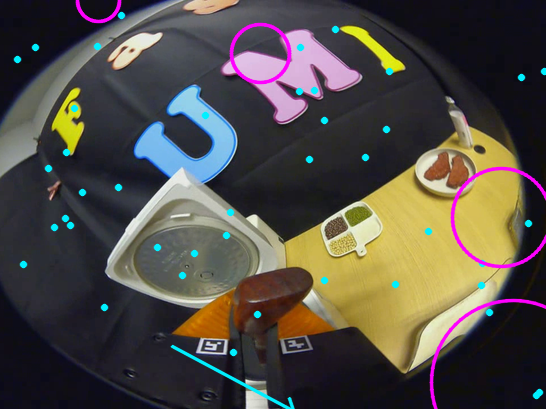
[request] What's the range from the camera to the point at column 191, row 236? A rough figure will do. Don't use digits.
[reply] twenty-one centimetres
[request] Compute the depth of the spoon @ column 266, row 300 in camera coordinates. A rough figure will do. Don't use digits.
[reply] six centimetres
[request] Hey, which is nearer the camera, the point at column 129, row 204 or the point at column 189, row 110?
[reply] the point at column 189, row 110
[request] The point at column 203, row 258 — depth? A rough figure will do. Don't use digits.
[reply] twenty-four centimetres
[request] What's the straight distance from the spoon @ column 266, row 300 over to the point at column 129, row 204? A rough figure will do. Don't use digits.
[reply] seventy-three centimetres
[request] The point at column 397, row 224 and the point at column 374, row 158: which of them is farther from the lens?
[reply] the point at column 374, row 158
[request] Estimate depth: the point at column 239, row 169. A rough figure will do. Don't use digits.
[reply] fifty-four centimetres
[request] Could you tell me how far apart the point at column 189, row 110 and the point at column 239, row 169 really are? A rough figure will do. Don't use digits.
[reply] twenty-six centimetres
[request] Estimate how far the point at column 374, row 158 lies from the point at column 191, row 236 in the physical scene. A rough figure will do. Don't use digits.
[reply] sixty-two centimetres
